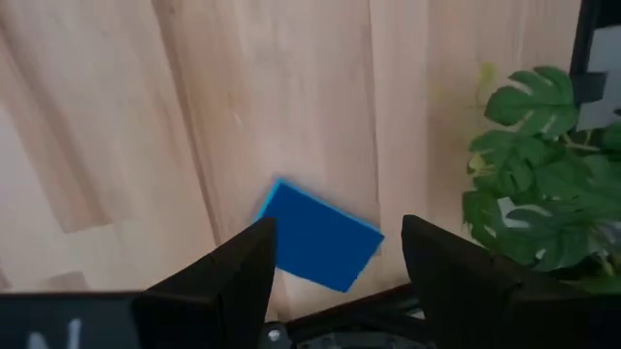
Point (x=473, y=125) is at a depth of 27.9 cm.
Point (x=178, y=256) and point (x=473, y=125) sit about 27.0 cm from each other.
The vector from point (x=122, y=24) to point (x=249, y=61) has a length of 7.6 cm.
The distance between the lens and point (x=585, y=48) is 29.0 cm.
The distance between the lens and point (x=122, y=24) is 18.5 cm.
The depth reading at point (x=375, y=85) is 24.1 cm.
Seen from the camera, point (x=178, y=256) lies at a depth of 23.7 cm.
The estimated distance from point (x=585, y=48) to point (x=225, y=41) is 32.4 cm.
